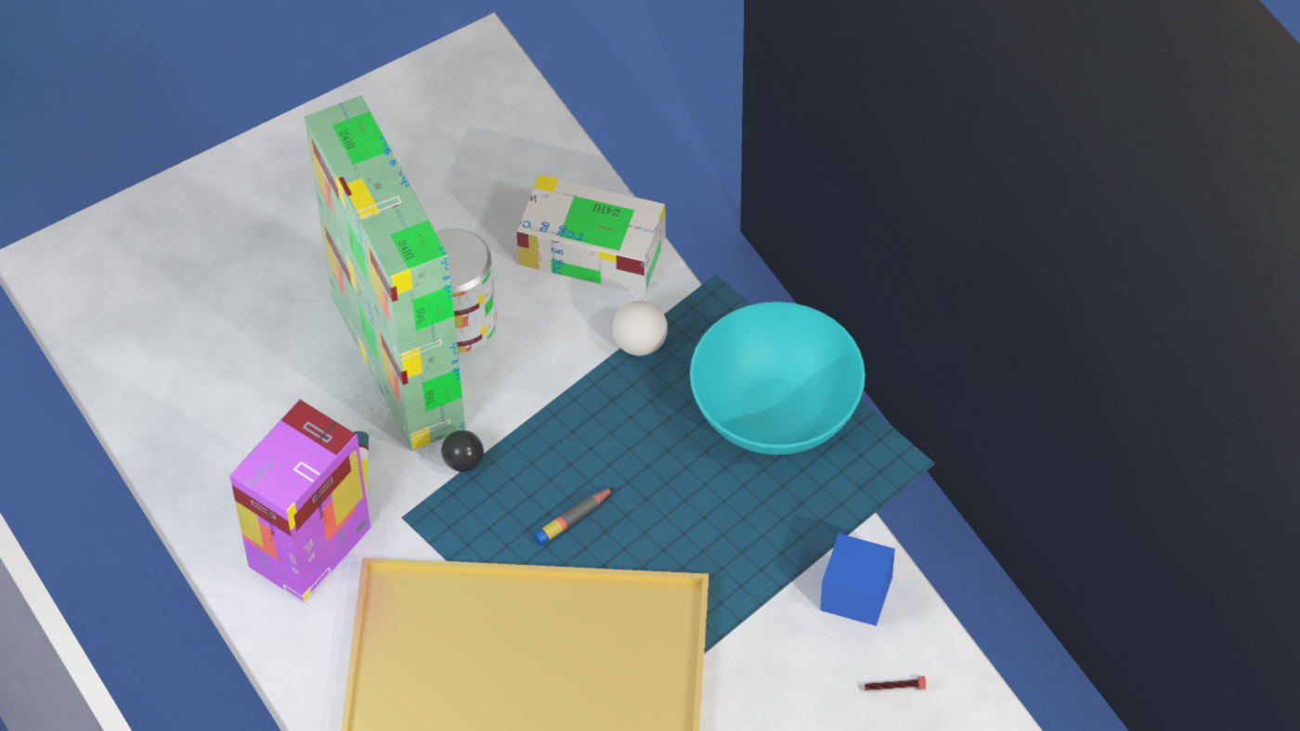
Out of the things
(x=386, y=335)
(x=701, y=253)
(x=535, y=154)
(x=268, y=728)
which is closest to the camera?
(x=386, y=335)

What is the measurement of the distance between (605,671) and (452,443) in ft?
0.88

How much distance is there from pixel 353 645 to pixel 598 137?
1.26 meters

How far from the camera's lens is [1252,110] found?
3007mm

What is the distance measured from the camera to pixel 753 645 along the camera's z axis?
3.26 metres

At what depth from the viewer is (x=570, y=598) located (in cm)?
328.9

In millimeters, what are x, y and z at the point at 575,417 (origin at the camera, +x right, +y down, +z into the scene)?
(-71, 50, 3401)

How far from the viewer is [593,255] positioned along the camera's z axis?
11.312 ft

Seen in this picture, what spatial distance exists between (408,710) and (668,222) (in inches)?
47.31

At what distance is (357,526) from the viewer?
3.31m

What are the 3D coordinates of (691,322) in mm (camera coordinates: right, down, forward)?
(40, -42, 3460)

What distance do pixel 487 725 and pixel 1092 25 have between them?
0.83 metres

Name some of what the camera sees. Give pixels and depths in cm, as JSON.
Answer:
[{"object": "marker", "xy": [570, 517], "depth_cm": 332.6}, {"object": "bolt", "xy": [897, 684], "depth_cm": 322.9}]

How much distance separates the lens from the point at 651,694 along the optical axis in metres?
3.23

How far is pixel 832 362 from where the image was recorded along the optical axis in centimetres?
340.2

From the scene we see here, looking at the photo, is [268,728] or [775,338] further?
[268,728]

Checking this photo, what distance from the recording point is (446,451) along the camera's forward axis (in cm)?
334.5
